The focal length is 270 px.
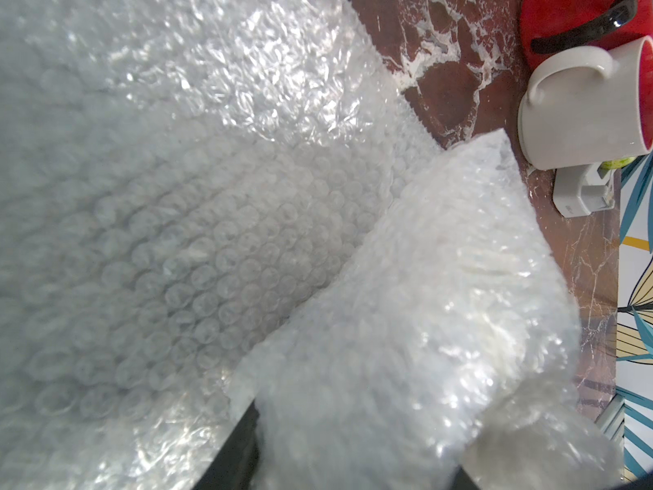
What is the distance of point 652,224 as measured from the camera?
484 millimetres

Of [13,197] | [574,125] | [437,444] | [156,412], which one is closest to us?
[437,444]

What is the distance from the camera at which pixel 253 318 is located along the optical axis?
0.128m

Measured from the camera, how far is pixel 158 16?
10.3 cm

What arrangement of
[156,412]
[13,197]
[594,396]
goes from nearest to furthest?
[13,197]
[156,412]
[594,396]

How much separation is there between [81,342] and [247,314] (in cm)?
5.8

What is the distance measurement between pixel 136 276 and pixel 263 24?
113 millimetres

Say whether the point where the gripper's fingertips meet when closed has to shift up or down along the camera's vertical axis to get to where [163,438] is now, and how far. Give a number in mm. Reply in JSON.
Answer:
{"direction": "down", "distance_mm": 23}

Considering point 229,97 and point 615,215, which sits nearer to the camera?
point 229,97

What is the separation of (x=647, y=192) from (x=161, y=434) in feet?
2.531

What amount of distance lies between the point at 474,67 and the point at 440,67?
0.048m

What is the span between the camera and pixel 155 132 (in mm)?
104

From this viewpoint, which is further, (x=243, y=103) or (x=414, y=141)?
(x=414, y=141)

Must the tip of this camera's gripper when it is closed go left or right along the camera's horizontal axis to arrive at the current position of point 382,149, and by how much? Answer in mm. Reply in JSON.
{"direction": "right", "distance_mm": 33}

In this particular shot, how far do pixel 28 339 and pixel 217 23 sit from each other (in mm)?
127

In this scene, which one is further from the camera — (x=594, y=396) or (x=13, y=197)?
(x=594, y=396)

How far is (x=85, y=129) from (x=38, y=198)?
25 mm

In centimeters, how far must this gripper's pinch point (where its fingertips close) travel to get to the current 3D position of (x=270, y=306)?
5.2

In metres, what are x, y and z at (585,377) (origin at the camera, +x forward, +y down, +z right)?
(0.407, 0.189, 0.394)

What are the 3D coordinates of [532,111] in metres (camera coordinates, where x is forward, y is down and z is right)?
(0.249, -0.116, 0.191)

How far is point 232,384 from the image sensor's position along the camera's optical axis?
12.5 cm

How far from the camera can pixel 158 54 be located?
0.103m

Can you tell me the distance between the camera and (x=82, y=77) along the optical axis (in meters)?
0.093

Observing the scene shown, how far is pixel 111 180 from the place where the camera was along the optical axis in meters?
0.098

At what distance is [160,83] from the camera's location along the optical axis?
104mm

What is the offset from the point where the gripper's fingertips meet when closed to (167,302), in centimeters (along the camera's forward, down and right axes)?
(1.5, -2.8, -6.5)

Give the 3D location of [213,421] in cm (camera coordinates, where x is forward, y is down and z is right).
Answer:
(12.2, 7.3, -5.0)
